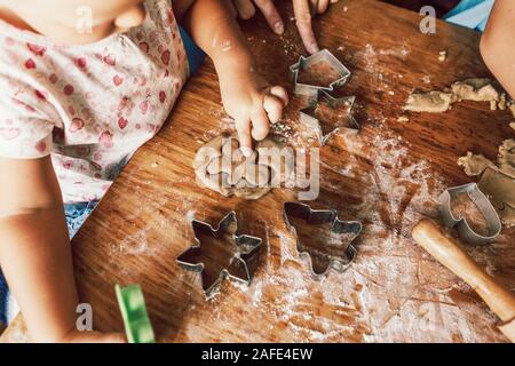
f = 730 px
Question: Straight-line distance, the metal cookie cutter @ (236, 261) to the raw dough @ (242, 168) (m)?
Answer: 0.097

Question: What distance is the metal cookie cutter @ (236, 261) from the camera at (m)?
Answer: 0.662

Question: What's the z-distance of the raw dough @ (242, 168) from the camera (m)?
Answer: 0.708

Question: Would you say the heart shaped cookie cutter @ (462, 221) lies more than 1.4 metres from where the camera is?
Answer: no

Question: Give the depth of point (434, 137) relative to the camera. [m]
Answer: 0.732

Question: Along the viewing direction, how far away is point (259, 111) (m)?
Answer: 0.718

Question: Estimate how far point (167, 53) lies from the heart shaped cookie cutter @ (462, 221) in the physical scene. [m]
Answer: 0.343

